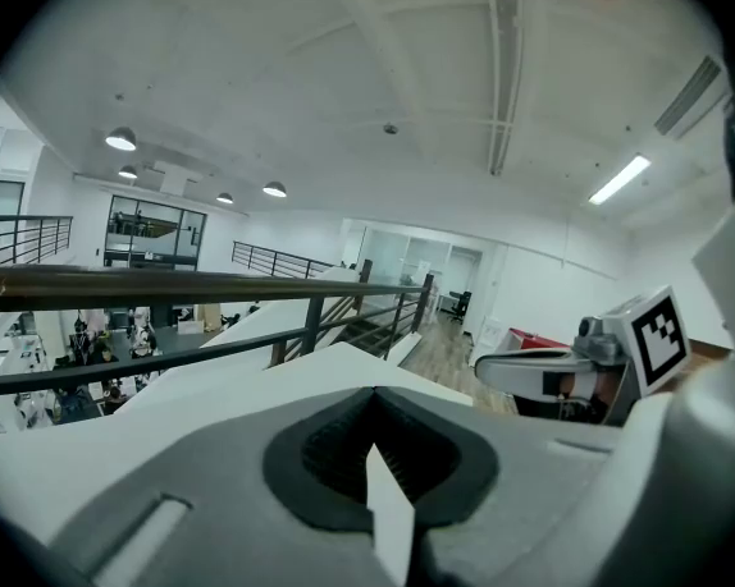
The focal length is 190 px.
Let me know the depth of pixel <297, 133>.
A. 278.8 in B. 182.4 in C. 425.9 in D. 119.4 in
D
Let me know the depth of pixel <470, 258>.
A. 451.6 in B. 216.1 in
B
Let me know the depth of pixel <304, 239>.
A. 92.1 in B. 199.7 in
B
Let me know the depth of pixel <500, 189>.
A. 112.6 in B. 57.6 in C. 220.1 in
A
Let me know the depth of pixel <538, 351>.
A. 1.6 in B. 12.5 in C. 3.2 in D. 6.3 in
D
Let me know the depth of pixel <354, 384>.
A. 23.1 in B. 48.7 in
A
